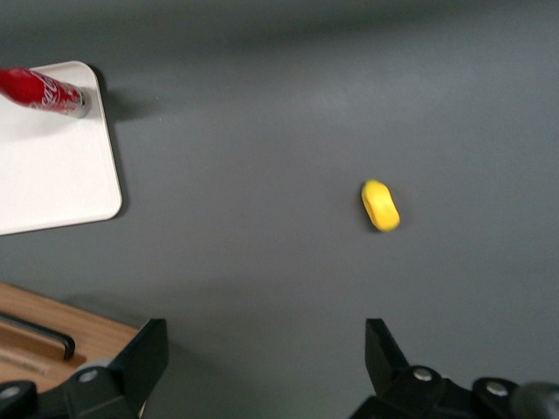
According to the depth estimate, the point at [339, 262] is 60 centimeters from the camera.
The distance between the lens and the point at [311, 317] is 61 centimeters.
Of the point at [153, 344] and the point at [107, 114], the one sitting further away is the point at [107, 114].
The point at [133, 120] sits 58 centimeters from the camera.
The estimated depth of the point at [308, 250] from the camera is 60 centimeters.
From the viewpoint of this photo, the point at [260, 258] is 60 centimeters away.
